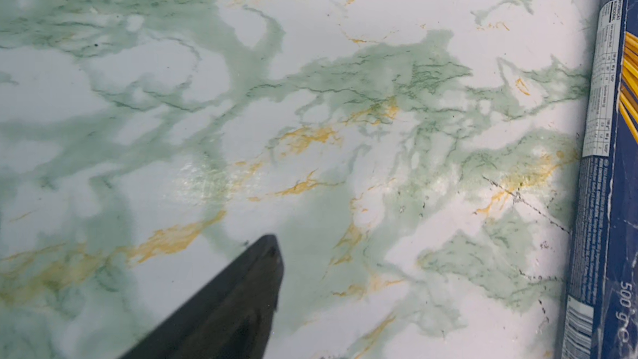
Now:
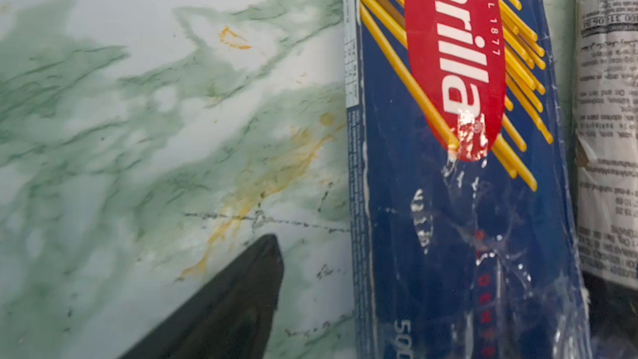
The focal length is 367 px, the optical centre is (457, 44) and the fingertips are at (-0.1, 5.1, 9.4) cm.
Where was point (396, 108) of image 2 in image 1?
[637, 168]
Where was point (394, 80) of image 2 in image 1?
[637, 152]
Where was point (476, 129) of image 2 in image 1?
out of view
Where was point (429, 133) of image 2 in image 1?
out of view
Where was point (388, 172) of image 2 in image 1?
[628, 200]
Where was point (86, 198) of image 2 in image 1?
[441, 146]
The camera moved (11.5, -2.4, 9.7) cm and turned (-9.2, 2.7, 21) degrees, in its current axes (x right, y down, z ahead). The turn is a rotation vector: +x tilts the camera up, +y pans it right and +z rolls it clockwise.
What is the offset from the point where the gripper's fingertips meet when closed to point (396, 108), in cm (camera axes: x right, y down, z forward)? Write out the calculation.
In image 1: (637, 168)
Lens distortion: small
Corrected for the turn = (637, 168) rotated by (9.2, -2.7, -21) degrees = (632, 39)
Disparity in x = 632 - 396 = 236 px
Pixels from centre = 632 - 457 = 175 px
Depth = (focal length · move right - pixels from centre · move ahead) / disparity = (367 · 11.5 - 175 · 9.7) / 236 = (4220.5 - 1697.5) / 236 = 2523 / 236 = 10.7 cm
Right of the camera = (x - centre x) · depth / focal length = (396 - 457) · 10.7 / 367 = -1.8 cm
Down from the camera = (y - centre y) · depth / focal length = (108 - 44) · 10.7 / 367 = 1.9 cm
From the fingertips = (right, down, depth) - fingertips = (-1.8, 1.9, 10.7) - (-0.1, 5.1, 9.4) = (-1.7, -3.2, 1.3) cm
Between the fingers? no
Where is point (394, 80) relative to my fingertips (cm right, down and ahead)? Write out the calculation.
In image 1: (637, 152)
Lens distortion: small
Corrected for the turn = (637, 152) rotated by (9.2, -2.7, -21) degrees = (628, 25)
Disparity in x = 628 - 394 = 234 px
Pixels from centre = 628 - 457 = 171 px
Depth = (focal length · move right - pixels from centre · move ahead) / disparity = (367 · 11.5 - 171 · 9.7) / 234 = (4220.5 - 1658.7) / 234 = 2561.8 / 234 = 10.9 cm
Right of the camera = (x - centre x) · depth / focal length = (394 - 457) · 10.9 / 367 = -1.9 cm
Down from the camera = (y - centre y) · depth / focal length = (80 - 44) · 10.9 / 367 = 1.1 cm
From the fingertips = (right, down, depth) - fingertips = (-1.9, 1.1, 10.9) - (-0.1, 5.1, 9.4) = (-1.8, -4.0, 1.5) cm
Between the fingers? no
